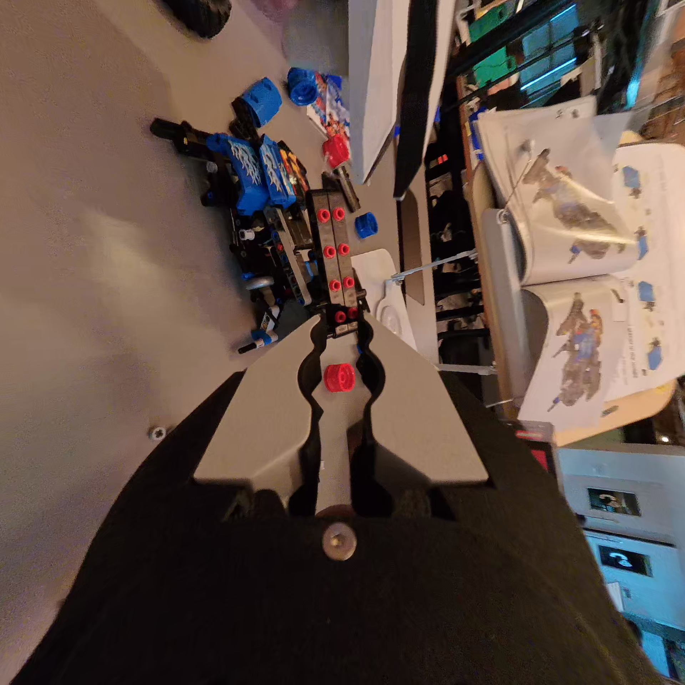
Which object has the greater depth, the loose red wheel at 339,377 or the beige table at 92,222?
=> the loose red wheel
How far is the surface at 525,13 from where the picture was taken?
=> 743 millimetres
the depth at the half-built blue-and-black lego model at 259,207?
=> 205 millimetres
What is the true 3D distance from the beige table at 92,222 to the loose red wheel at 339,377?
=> 218 millimetres
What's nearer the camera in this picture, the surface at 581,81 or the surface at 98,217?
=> the surface at 98,217
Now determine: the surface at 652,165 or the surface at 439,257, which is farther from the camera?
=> the surface at 439,257
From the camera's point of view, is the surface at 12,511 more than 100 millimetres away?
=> yes
